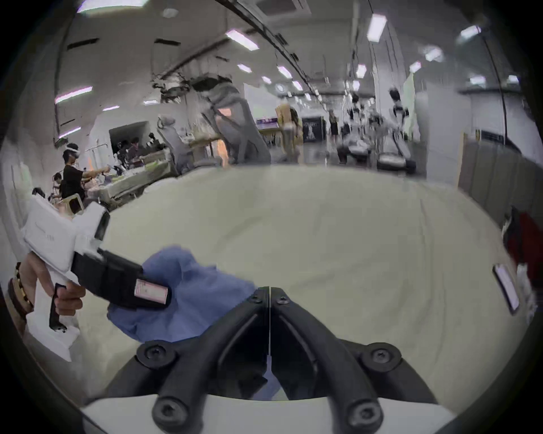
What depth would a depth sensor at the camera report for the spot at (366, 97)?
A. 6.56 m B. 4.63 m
B
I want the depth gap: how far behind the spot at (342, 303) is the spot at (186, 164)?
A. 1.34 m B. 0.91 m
A
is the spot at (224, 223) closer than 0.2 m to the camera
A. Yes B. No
B
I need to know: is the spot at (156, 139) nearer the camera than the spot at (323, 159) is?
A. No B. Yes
A
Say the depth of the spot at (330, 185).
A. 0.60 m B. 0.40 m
A
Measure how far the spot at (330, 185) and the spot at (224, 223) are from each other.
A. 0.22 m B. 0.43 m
B
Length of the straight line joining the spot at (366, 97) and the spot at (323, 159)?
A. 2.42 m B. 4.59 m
B
